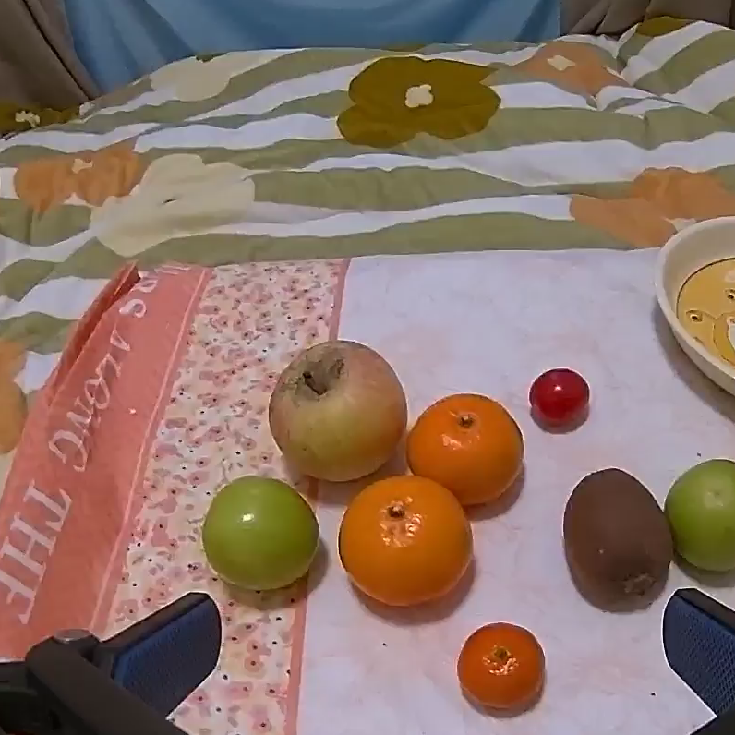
gripper aperture needed for the brown kiwi seen at column 615, row 527?
[A] 107 mm
[B] 50 mm
Answer: [B]
the depth at the small orange seen at column 465, row 444?
[A] 507 mm
[B] 754 mm
[C] 341 mm
Answer: [C]
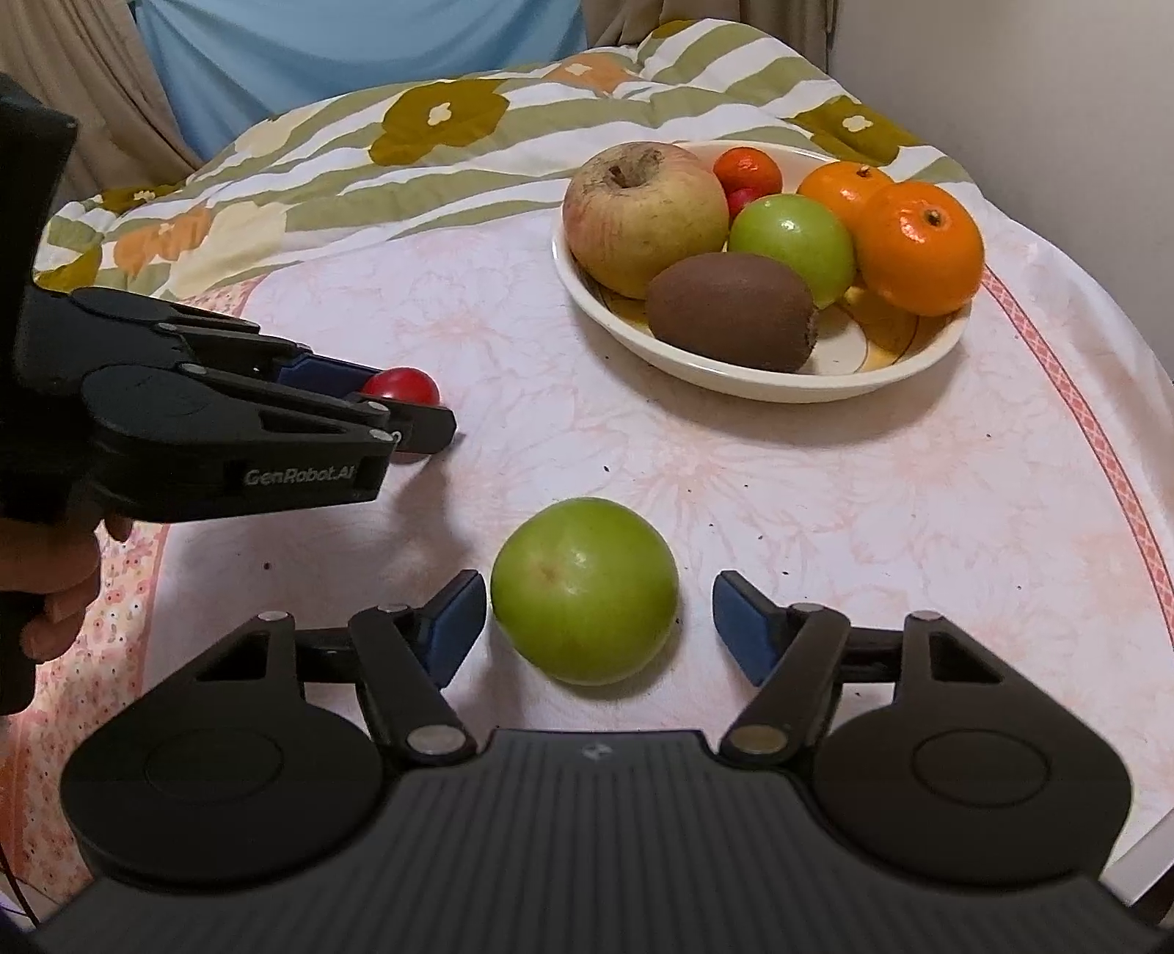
gripper aperture needed for the green apple seen at column 585, row 581?
[A] 51 mm
[B] 108 mm
[C] 226 mm
Answer: [A]
the depth at the red fruit seen at column 409, row 385?
[A] 106 mm
[B] 209 mm
Answer: [B]
